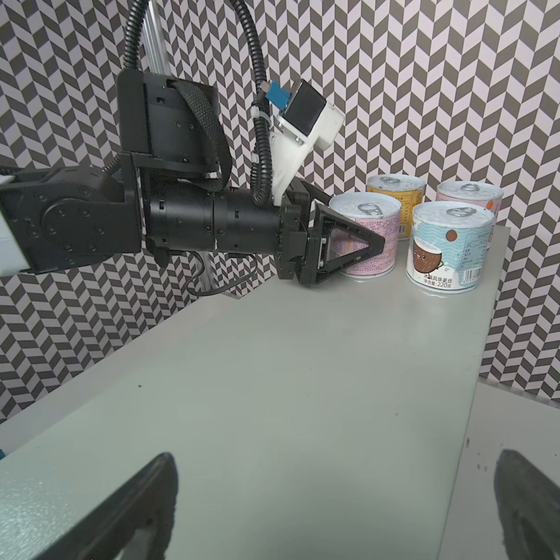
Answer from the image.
From the wrist camera view, is the pink-labelled can at (370,208) on the gripper's left side?
No
does the light blue coconut can at (451,226) fall within 10 centimetres of gripper tips
No
Estimate how much forward motion is left before the fingertips draw level with the pink-labelled can at (370,208). (Unit: centimeters) Number only.
24.8
Need the vertical delta between the gripper's pointing axis and the pink-labelled can at (370,208) in tool coordinates. (Unit: centimeters) Number only. Use signs: + is up.
1.8
